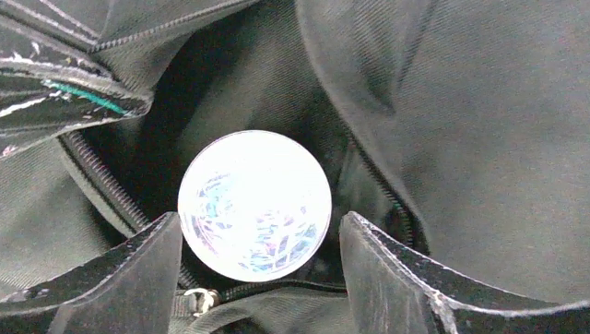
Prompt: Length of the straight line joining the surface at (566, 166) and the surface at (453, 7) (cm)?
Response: 7.6 centimeters

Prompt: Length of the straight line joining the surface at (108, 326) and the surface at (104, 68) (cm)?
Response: 8.1 centimeters

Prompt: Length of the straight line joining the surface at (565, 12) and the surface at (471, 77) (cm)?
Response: 3.8 centimeters

